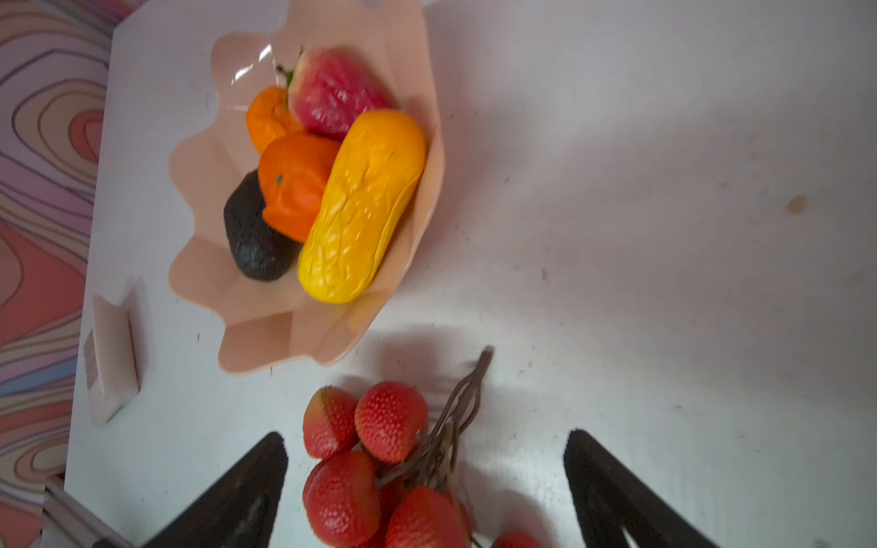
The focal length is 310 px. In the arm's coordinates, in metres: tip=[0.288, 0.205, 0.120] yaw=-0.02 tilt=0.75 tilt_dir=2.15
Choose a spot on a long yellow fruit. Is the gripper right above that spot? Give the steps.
Long yellow fruit: at (382, 155)
Spot straight below the gripper: (501, 381)
Gap right in the image ≈ -0.039 m
Gap up in the image ≈ 0.114 m
Image right, in the arm's axes = (cos(yaw), sin(yaw)) = (cos(-0.02), sin(-0.02)) = (1.000, -0.020)
Image up, in the arm's axes = (-sin(yaw), cos(yaw)) = (0.020, 1.000)
Move = gap right · image right + gap up · image up = -0.039 · (1.000, -0.020) + 0.114 · (0.020, 1.000) = (-0.037, 0.115) m
Target = tip + move = (0.288, 0.205) + (-0.037, 0.115) = (0.251, 0.320) m
Distance to move = √((-0.037)² + 0.115²) = 0.121 m
Lined up (within 0.02 m)? 0.121 ≥ 0.02, so no
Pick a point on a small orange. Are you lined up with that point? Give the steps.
Small orange: at (297, 160)
Spot straight below the gripper: (501, 381)
Gap right in the image ≈ -0.102 m
Gap up in the image ≈ 0.125 m
Image right, in the arm's axes = (cos(yaw), sin(yaw)) = (cos(-0.02), sin(-0.02)) = (1.000, -0.020)
Image up, in the arm's axes = (-sin(yaw), cos(yaw)) = (0.020, 1.000)
Move = gap right · image right + gap up · image up = -0.102 · (1.000, -0.020) + 0.125 · (0.020, 1.000) = (-0.099, 0.127) m
Target = tip + move = (0.288, 0.205) + (-0.099, 0.127) = (0.189, 0.332) m
Distance to move = √((-0.099)² + 0.127²) = 0.161 m
Lined up (within 0.02 m)? 0.161 ≥ 0.02, so no
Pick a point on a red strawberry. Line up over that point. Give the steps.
Red strawberry: at (391, 408)
Spot straight below the gripper: (501, 381)
Gap right in the image ≈ -0.047 m
Gap up in the image ≈ -0.008 m
Image right, in the arm's axes = (cos(yaw), sin(yaw)) = (cos(-0.02), sin(-0.02)) = (1.000, -0.020)
Image up, in the arm's axes = (-sin(yaw), cos(yaw)) = (0.020, 1.000)
Move = gap right · image right + gap up · image up = -0.047 · (1.000, -0.020) + (-0.008) · (0.020, 1.000) = (-0.047, -0.007) m
Target = tip + move = (0.288, 0.205) + (-0.047, -0.007) = (0.241, 0.198) m
Distance to move = √((-0.047)² + (-0.007)²) = 0.048 m
Already lined up (within 0.02 m)? 0.048 ≥ 0.02, so no
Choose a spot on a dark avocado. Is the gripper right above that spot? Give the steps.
Dark avocado: at (263, 250)
Spot straight below the gripper: (501, 381)
Gap right in the image ≈ -0.159 m
Gap up in the image ≈ 0.083 m
Image right, in the arm's axes = (cos(yaw), sin(yaw)) = (cos(-0.02), sin(-0.02)) = (1.000, -0.020)
Image up, in the arm's axes = (-sin(yaw), cos(yaw)) = (0.020, 1.000)
Move = gap right · image right + gap up · image up = -0.159 · (1.000, -0.020) + 0.083 · (0.020, 1.000) = (-0.157, 0.086) m
Target = tip + move = (0.288, 0.205) + (-0.157, 0.086) = (0.131, 0.291) m
Distance to move = √((-0.157)² + 0.086²) = 0.179 m
Lined up (within 0.02 m)? 0.179 ≥ 0.02, so no
